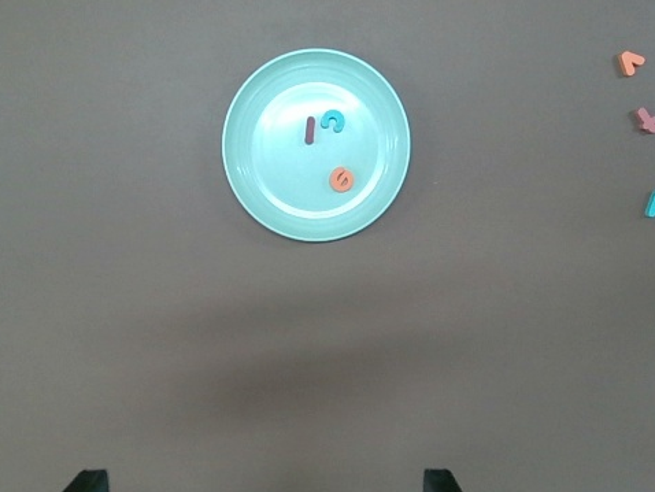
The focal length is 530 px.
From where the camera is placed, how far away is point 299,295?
611 mm

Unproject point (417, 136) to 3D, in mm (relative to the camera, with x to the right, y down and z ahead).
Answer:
(97, -119, 594)

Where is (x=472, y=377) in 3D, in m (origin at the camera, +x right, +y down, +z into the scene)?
(0.174, 0.159, 0.639)

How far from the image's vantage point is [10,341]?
597mm

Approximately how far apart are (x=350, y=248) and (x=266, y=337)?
14.3cm

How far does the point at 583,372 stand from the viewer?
0.648 meters

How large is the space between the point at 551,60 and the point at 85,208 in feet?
1.747

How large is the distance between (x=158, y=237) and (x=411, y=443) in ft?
1.289

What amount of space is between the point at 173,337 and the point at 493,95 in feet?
1.477

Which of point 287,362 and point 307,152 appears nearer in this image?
point 307,152

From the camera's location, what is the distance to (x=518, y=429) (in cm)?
65.4

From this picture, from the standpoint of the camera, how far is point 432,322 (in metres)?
0.626

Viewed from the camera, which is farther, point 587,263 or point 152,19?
point 587,263

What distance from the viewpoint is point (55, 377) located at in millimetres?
607

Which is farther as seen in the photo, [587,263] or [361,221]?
[587,263]

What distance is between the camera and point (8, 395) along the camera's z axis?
606mm

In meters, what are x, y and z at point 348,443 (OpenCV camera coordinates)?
(0.026, 0.243, 0.642)

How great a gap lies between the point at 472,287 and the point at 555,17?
0.301 m

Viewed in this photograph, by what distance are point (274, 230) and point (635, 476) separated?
55.5 centimetres

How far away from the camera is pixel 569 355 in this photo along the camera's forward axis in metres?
0.643

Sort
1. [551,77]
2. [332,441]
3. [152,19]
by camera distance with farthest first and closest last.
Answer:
[332,441]
[551,77]
[152,19]

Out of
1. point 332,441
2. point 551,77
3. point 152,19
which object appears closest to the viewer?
point 152,19

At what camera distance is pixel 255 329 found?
2.012 ft
